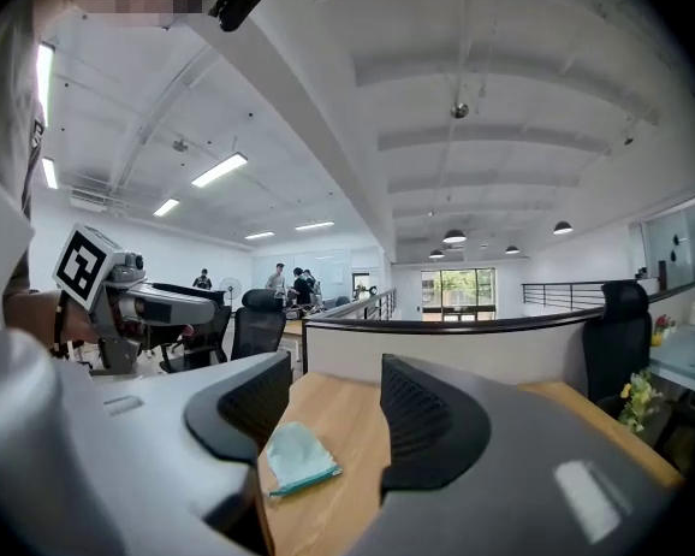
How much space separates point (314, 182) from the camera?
13.406 feet

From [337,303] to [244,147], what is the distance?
4.606m

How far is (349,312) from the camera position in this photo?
156.5 cm

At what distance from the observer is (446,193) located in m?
4.241

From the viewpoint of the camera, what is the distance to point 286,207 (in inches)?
209.19

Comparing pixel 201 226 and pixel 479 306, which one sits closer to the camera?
pixel 201 226

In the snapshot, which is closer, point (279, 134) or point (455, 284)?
point (279, 134)

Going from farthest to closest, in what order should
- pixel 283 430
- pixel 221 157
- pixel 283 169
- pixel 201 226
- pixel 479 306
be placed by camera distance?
pixel 479 306
pixel 201 226
pixel 283 169
pixel 221 157
pixel 283 430

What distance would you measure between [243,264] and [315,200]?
3.809m

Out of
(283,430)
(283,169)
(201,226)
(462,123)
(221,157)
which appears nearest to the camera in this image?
(283,430)

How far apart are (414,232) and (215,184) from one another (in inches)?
258.83

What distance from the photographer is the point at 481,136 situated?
235.5cm

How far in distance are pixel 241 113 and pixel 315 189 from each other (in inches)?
105.81

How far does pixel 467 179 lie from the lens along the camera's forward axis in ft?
12.014

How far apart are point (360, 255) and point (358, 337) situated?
522.2 centimetres

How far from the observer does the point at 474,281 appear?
592.1cm

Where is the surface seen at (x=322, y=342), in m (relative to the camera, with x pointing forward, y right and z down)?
(0.885, -0.121, 0.325)

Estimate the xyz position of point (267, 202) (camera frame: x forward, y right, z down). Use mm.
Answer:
(4891, -2379, -2257)

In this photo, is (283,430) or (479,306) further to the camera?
(479,306)

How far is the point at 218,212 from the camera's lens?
195.03 inches

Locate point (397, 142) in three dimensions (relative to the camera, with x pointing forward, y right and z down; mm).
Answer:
(2786, 943, -2430)

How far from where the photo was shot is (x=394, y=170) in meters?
3.608

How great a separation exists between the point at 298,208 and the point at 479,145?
5.010m
